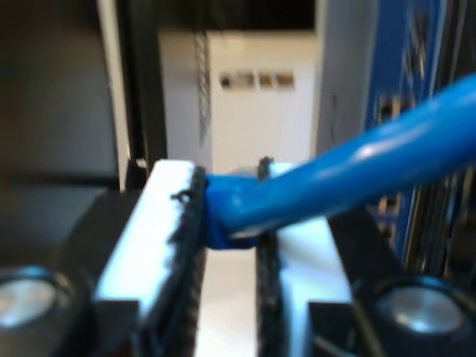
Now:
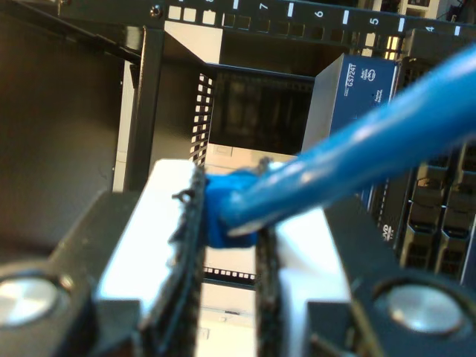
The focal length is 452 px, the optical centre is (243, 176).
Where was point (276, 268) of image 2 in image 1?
on the gripper
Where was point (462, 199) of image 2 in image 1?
out of view
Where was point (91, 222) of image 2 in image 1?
on the gripper
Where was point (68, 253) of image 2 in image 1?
on the gripper
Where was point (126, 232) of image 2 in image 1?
on the gripper
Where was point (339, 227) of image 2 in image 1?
on the gripper
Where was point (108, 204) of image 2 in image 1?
on the gripper
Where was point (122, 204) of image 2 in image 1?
on the gripper
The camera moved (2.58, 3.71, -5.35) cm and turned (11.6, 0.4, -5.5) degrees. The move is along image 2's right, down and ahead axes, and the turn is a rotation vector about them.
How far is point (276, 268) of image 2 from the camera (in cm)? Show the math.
In image 1: it moves with the camera, so can't triangulate
Estimated depth ≈ 7.3 cm
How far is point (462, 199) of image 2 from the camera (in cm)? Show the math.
In image 1: out of view, so can't triangulate
Estimated depth ≈ 36.8 cm
